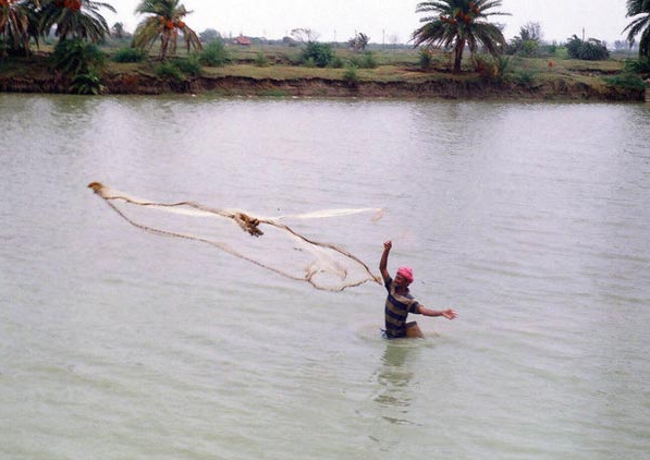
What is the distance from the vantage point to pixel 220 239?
486 inches

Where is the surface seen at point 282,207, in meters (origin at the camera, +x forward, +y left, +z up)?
(14.88, 0.80, 0.42)

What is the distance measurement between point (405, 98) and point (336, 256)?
29882 mm

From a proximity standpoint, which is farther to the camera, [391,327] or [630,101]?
[630,101]

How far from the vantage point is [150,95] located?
35.3 metres

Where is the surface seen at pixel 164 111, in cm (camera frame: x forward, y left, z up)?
(2962, 599, 442)

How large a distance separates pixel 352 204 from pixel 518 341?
7045mm

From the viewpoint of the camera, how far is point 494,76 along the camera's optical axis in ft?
134

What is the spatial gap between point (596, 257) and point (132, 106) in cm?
2266

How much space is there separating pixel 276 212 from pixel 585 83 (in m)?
31.9

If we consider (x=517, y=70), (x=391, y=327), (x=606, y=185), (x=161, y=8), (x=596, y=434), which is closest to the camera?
(x=596, y=434)

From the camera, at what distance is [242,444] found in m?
6.33

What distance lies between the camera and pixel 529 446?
651 centimetres

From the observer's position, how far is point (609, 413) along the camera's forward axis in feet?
23.4

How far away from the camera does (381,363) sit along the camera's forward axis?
8063 mm

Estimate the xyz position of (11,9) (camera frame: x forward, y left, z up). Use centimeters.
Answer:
(3233, 1282, 901)

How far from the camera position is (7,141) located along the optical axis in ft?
67.4

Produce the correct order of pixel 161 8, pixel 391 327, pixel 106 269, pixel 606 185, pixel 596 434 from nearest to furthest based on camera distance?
pixel 596 434 → pixel 391 327 → pixel 106 269 → pixel 606 185 → pixel 161 8

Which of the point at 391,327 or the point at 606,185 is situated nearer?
the point at 391,327

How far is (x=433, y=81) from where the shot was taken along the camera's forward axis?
1574 inches

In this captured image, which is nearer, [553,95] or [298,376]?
[298,376]

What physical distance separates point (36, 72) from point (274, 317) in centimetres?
2829

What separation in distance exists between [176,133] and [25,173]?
7.86 m
